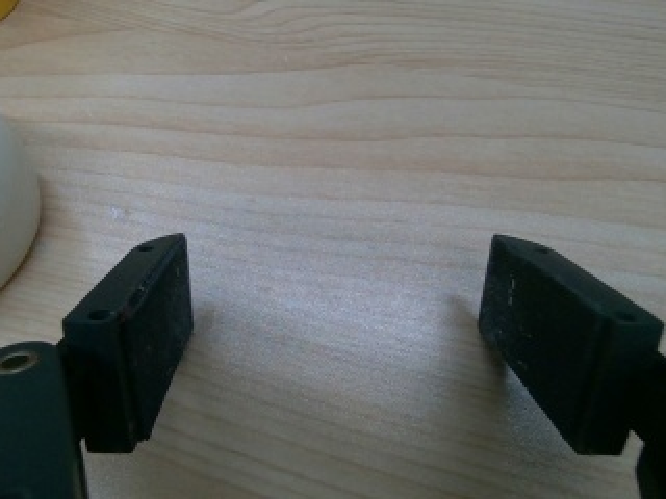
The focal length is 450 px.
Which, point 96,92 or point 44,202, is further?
point 96,92

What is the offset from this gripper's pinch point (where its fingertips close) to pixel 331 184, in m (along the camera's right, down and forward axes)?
(-0.001, -0.024, 0.012)

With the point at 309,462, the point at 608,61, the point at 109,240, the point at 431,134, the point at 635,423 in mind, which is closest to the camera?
the point at 635,423

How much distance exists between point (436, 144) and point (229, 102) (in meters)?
0.063

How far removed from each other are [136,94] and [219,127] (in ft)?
0.101

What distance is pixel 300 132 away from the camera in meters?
0.133

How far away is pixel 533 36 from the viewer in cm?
16.0

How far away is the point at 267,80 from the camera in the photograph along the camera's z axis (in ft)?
0.468

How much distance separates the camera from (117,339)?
6.0 centimetres

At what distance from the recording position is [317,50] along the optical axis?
0.150 metres

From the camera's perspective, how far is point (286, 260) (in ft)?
0.369

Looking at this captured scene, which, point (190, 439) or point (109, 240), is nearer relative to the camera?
point (190, 439)

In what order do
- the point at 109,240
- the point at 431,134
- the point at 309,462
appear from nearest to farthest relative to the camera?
the point at 309,462, the point at 109,240, the point at 431,134

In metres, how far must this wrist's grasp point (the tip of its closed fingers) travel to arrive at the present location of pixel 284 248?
0.014

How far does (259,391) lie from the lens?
9.7cm

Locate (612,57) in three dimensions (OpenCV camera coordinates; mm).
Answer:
(93, -64, 157)

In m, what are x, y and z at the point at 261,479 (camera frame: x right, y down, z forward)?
(-0.014, 0.046, 0.089)

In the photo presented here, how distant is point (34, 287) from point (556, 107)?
156 mm

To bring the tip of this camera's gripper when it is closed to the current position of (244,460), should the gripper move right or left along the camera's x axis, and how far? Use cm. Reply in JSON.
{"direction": "left", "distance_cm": 1.8}

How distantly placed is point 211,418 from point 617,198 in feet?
0.393

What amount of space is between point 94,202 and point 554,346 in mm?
111

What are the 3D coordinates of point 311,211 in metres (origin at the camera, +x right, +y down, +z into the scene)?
(-0.006, -0.010, 0.120)

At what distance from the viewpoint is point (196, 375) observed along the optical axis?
98 millimetres

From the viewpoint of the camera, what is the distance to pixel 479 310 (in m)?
0.108

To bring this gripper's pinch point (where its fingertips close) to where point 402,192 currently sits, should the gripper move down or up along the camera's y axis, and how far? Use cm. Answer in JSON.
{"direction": "up", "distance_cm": 2.2}
